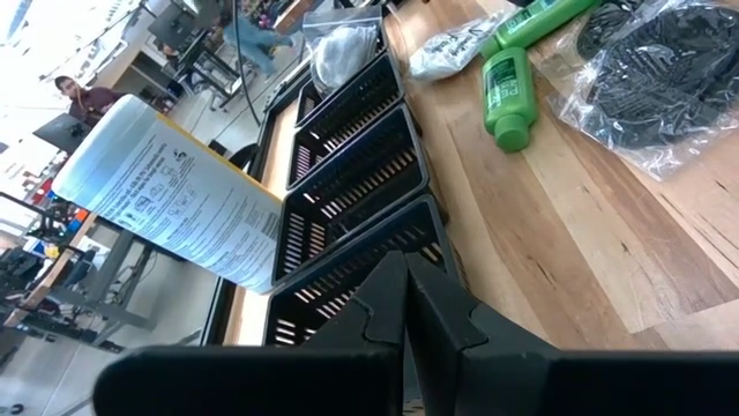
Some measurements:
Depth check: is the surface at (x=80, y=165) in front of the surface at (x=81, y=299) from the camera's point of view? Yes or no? yes
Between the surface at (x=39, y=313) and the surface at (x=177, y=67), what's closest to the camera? surface at (x=39, y=313)
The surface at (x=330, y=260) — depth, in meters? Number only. 0.27
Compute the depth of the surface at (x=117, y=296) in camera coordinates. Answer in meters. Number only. 3.12
